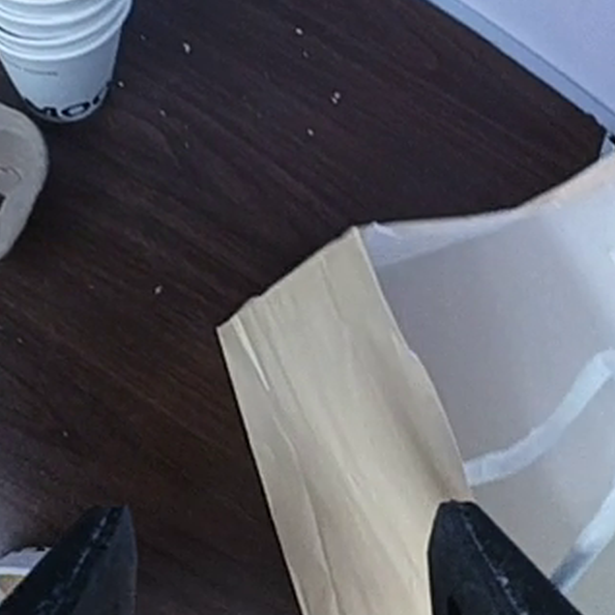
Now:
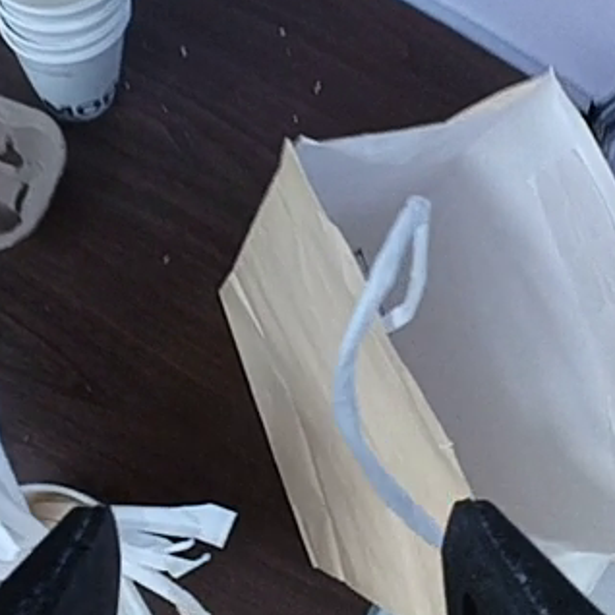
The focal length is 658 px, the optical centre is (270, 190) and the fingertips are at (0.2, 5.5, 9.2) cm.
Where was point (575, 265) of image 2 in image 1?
out of view
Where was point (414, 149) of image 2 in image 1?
[493, 227]
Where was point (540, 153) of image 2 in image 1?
out of view
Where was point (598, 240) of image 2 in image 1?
out of view
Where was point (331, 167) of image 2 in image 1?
[400, 254]
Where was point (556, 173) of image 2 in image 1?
out of view
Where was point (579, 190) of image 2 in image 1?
out of view
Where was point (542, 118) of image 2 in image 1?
out of view
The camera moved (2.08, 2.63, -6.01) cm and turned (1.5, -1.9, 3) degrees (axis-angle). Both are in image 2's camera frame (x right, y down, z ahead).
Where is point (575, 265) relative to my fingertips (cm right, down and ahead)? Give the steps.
Match in image 1: out of view, so can't triangulate
Estimated depth ≈ 25.5 cm
Right of the camera ≈ 12.8 cm
Down from the camera ≈ 3.2 cm
From the fingertips = (right, down, depth) − fingertips = (12.8, 3.2, 25.5) − (0.2, 5.5, 9.2) = (12.6, -2.3, 16.3) cm
If I closed now, would that point be between the fingertips? no
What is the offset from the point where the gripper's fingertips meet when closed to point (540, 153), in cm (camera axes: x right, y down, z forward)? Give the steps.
Match in image 1: out of view, so can't triangulate
Estimated depth ≈ 25.7 cm
Right of the camera ≈ 11.2 cm
Down from the camera ≈ -1.5 cm
From the fingertips = (right, down, depth) − fingertips = (11.2, -1.5, 25.7) − (0.2, 5.5, 9.2) = (11.0, -7.0, 16.5) cm
If I closed now, would that point be between the fingertips? no
